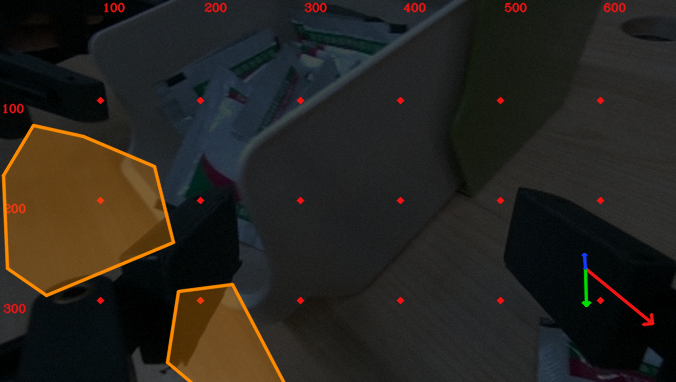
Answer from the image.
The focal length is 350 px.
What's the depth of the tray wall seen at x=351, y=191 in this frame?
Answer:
120mm
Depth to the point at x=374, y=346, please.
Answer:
154mm
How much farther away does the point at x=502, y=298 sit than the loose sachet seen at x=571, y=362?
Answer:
24mm
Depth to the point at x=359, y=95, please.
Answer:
98mm
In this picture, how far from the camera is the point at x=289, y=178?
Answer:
94mm
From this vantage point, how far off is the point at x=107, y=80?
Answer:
165mm
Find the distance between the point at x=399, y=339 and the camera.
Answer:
154mm
